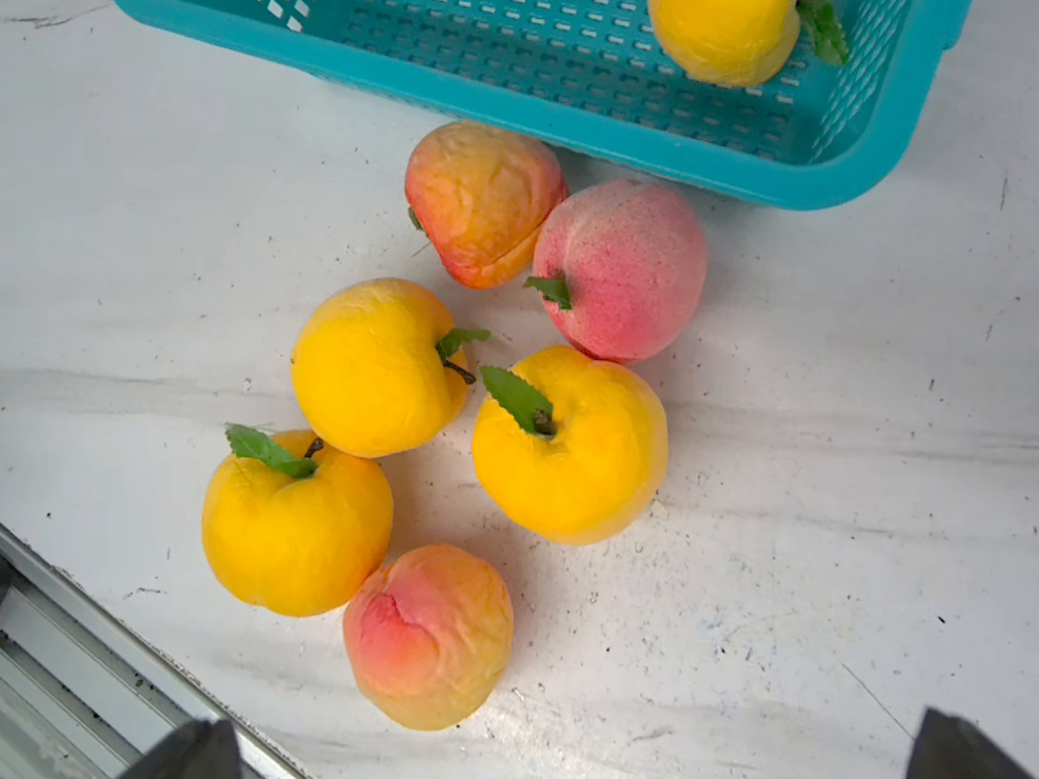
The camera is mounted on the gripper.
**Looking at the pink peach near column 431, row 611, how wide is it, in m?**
About 0.065 m

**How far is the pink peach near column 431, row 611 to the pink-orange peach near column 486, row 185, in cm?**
About 16.4 cm

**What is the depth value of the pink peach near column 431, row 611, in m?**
About 0.273 m

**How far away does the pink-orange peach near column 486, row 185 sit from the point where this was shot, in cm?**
About 30.5 cm

